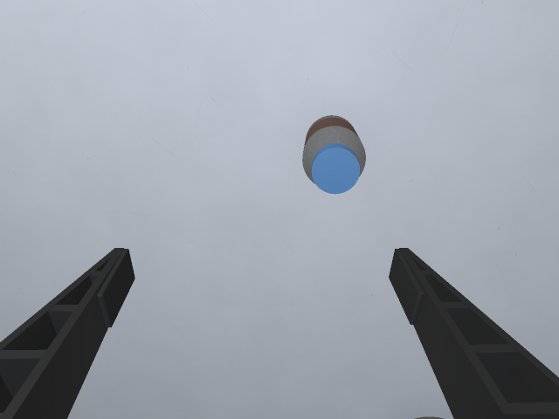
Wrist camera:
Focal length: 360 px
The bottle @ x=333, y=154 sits 22.1 cm from the camera.
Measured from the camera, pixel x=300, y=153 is 32.1 cm away.
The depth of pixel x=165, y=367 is 43.6 cm.
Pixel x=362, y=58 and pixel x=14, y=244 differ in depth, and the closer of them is pixel x=362, y=58.
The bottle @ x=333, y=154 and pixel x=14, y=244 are 37.0 cm apart.
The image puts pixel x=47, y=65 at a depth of 31.5 cm.
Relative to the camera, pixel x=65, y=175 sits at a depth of 35.3 cm.
